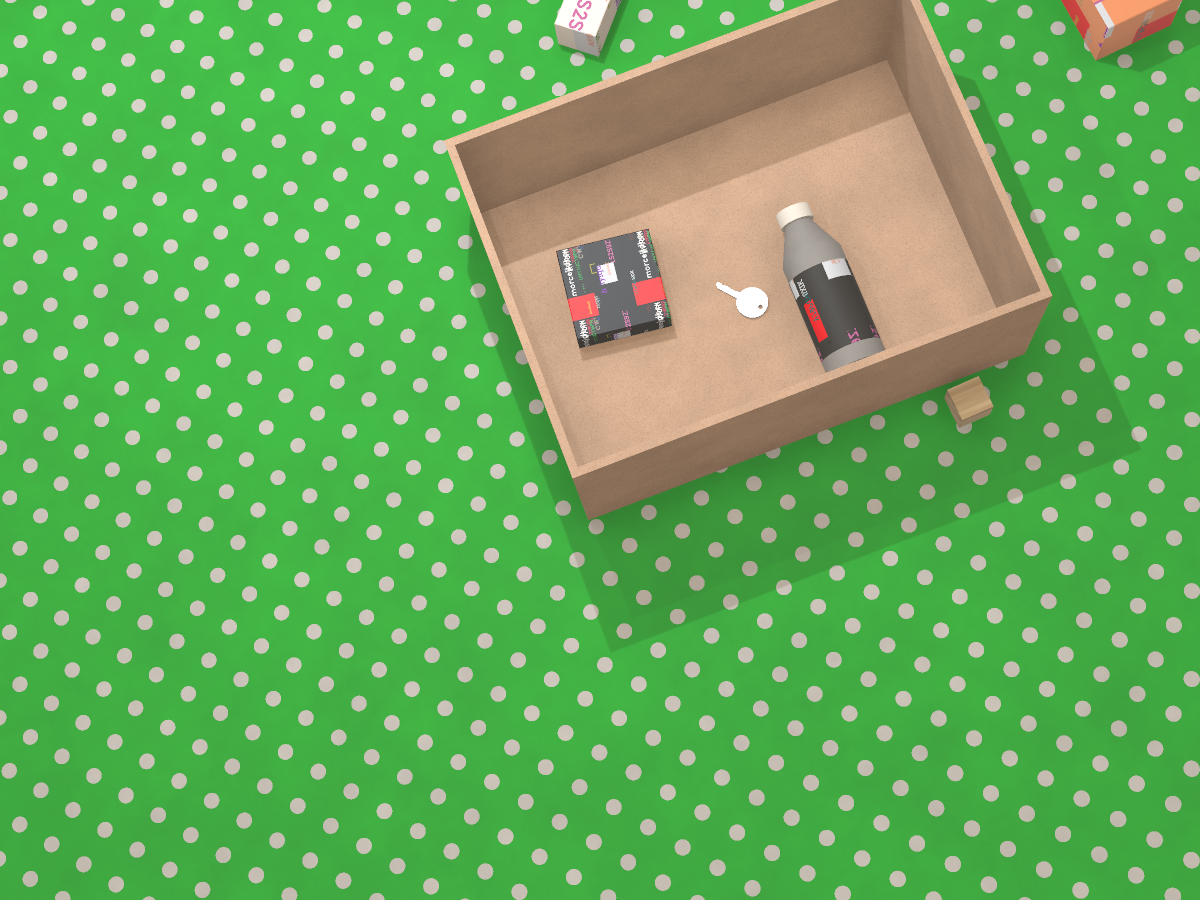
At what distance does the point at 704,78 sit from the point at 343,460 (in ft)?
1.48

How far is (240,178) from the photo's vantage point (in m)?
1.90

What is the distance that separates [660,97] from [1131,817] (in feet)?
2.32

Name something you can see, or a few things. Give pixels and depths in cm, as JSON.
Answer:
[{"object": "block", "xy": [968, 402], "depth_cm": 178.0}, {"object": "key", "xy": [748, 300], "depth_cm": 183.6}]

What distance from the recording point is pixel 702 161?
6.137 feet

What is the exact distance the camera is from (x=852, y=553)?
1787 millimetres

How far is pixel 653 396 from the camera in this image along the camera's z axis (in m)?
1.83

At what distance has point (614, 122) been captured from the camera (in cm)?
178.8

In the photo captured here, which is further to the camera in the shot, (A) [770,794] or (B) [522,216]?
(B) [522,216]

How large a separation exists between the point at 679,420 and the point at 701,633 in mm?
185

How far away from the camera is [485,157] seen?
1759 millimetres

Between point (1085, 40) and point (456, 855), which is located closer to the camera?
point (456, 855)

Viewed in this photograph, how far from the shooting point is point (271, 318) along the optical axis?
6.129 feet

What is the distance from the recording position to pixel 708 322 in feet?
6.03

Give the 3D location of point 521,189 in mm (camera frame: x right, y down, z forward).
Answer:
(-69, -228, 1855)

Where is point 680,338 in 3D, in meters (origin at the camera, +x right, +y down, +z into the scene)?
(0.070, -0.097, 1.836)

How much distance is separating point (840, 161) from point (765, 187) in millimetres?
70
